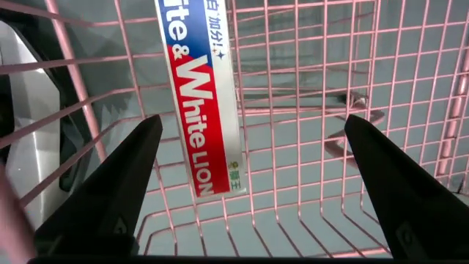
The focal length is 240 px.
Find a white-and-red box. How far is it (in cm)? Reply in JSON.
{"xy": [191, 18], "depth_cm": 12.1}
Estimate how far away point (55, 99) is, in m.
0.53
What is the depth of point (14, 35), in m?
0.47
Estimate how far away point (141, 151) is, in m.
0.10
